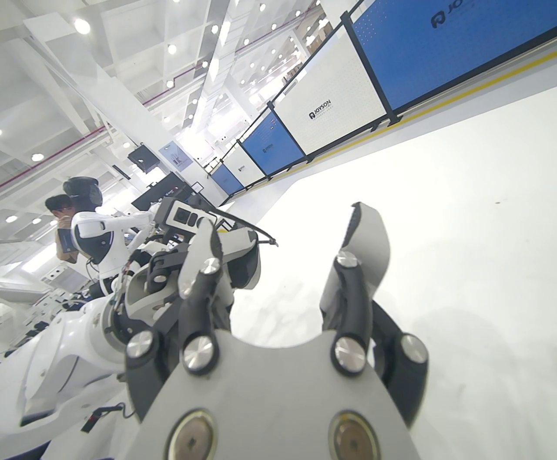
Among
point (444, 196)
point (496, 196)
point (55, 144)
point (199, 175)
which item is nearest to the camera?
point (496, 196)

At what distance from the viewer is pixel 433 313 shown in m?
0.17

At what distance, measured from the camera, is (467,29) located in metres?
1.41

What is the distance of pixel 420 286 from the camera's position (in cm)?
19.4

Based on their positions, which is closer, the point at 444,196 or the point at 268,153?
the point at 444,196

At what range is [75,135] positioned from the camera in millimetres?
6034

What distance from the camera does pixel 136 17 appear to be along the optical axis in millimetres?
4653

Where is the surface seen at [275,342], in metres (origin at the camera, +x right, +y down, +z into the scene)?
(-0.008, 0.163, 0.259)

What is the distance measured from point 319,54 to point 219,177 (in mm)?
3535

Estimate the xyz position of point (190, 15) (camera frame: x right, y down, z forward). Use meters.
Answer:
(-2.533, -5.592, 5.325)

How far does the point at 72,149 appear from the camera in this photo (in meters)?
6.07

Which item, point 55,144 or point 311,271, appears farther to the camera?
point 55,144

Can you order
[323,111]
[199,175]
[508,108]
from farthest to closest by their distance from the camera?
[199,175] → [323,111] → [508,108]

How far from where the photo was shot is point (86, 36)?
4.26 m

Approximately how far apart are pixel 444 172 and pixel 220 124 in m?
7.64

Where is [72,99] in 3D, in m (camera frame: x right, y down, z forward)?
(-5.665, -3.243, 5.187)

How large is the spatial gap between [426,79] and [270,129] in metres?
1.97

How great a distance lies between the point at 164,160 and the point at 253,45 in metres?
4.90

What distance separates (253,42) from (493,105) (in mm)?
7832

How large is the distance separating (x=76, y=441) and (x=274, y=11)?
32.645 feet

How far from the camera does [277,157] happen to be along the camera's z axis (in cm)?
338.3

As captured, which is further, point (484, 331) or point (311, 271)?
point (311, 271)

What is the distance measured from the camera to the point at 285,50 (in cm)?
650.8
